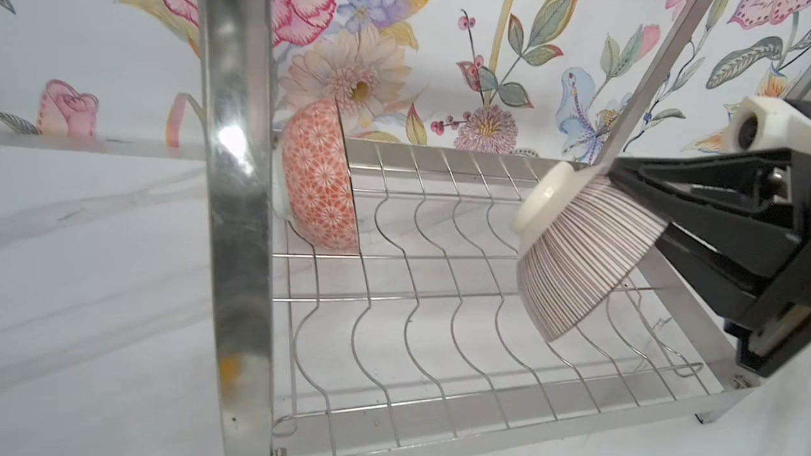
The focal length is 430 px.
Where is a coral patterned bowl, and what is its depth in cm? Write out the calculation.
Location: (315, 156)
Opposite edges: (286, 186), (349, 174)
Span in pixels = √((349 - 286)² + (186 - 174)²) = 64 px
True span ≈ 4.5 cm
Distance = focal length × true span / span in pixels = 430 × 4.5 / 64 = 30.2 cm
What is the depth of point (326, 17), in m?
0.425
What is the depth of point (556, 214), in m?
0.207
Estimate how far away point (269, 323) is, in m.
0.163
